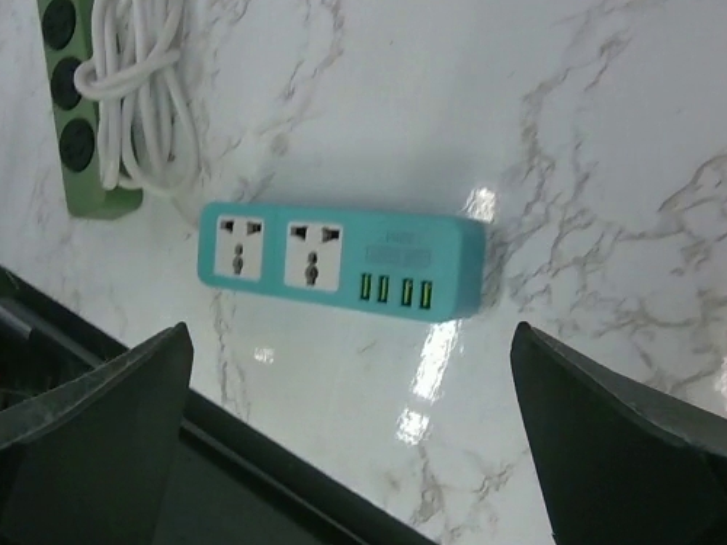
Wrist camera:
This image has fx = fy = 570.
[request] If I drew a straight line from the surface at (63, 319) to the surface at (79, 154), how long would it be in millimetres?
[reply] About 143 mm
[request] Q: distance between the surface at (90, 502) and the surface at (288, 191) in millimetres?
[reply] About 252 mm
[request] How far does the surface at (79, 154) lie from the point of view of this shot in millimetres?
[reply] About 381 mm
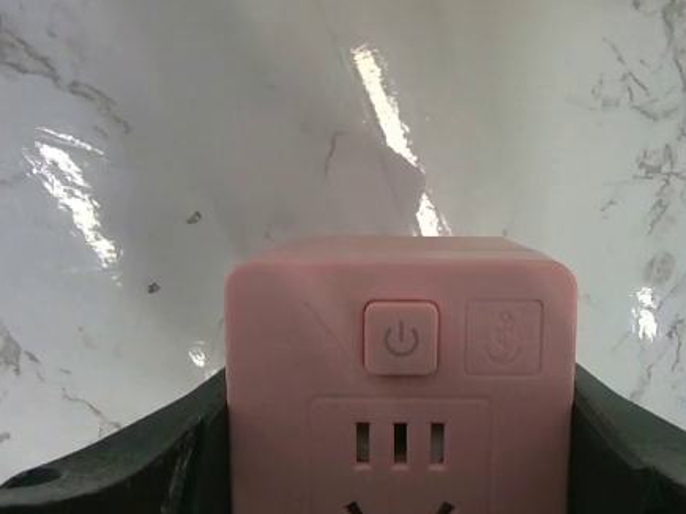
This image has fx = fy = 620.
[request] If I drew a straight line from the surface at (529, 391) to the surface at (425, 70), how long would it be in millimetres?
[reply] About 102 mm
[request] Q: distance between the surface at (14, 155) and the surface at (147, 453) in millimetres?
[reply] About 102 mm
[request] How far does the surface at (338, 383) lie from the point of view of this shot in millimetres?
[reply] About 96 mm
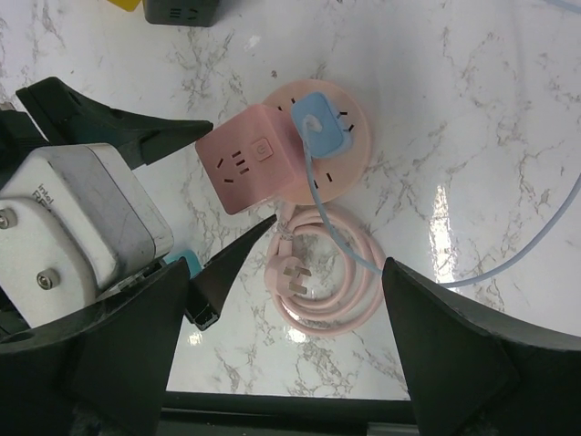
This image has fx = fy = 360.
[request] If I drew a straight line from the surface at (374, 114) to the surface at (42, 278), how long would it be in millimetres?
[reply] About 264 mm
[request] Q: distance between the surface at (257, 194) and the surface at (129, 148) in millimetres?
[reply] About 84 mm
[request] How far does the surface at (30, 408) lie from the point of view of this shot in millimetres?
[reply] About 61 mm
